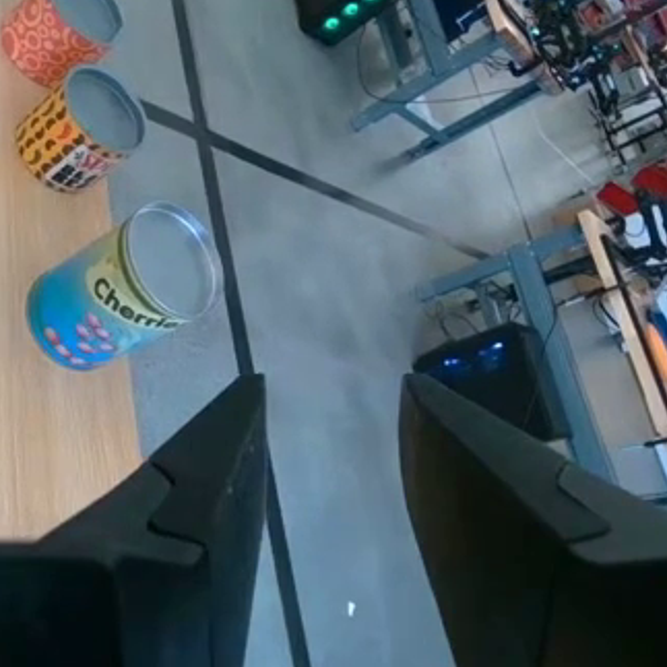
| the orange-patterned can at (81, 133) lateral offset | 119 millimetres left |
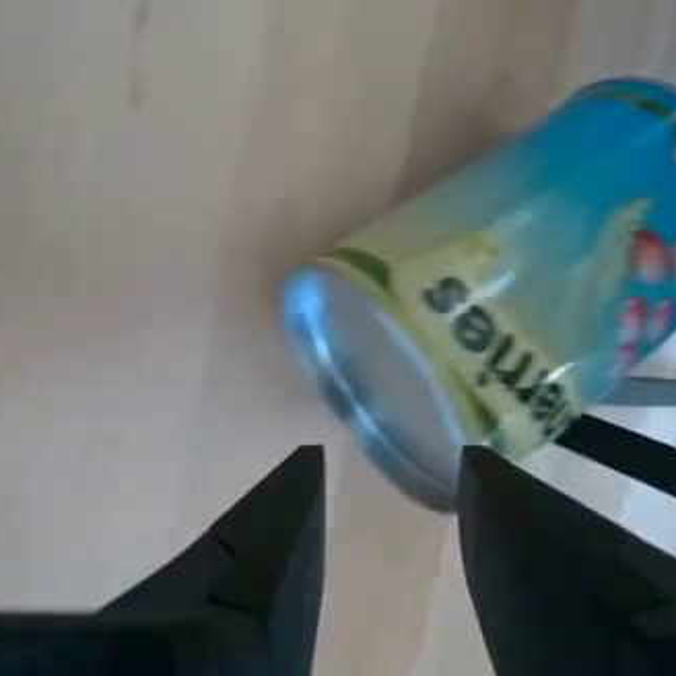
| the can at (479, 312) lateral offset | 18 millimetres right |
